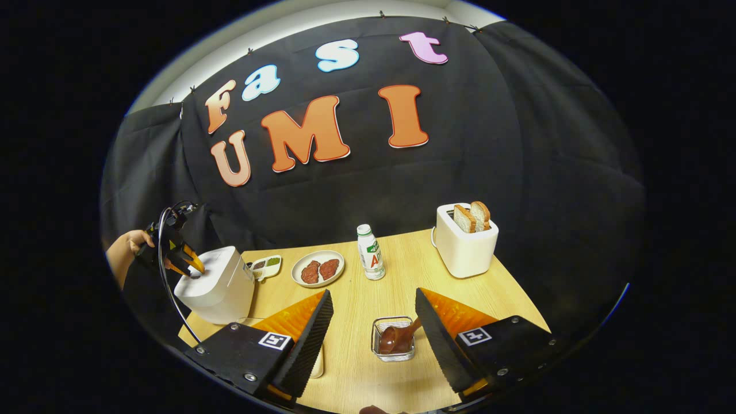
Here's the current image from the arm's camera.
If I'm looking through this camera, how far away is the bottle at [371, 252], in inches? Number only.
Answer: 19
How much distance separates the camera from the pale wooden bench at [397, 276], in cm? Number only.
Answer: 51
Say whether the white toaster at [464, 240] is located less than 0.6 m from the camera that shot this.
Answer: yes
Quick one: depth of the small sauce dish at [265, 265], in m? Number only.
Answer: 0.66
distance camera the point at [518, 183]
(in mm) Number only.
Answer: 644
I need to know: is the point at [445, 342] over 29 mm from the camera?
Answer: yes
